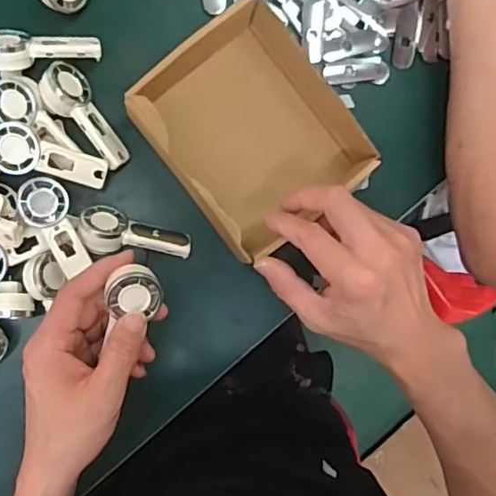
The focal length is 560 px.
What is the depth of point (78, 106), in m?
0.448
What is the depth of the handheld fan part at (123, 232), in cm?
47.3
